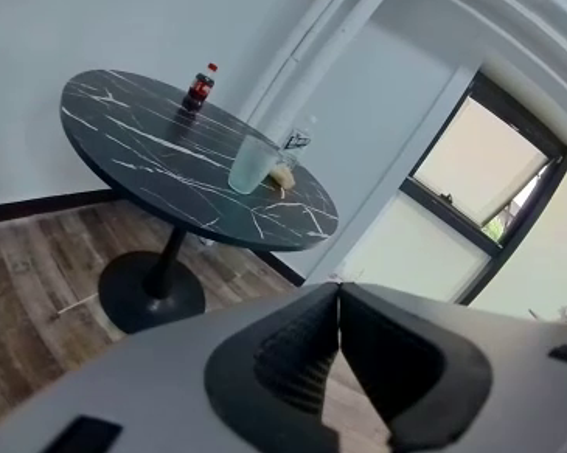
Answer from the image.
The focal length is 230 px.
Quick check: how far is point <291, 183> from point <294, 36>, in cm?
Just about 80.8 centimetres.
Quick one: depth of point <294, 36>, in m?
Its depth is about 0.864 metres.
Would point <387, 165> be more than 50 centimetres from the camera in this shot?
yes
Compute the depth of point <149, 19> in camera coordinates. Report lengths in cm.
Around 61.2 centimetres.
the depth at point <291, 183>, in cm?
60.6 centimetres or so.
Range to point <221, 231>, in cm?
34.1 centimetres from the camera.
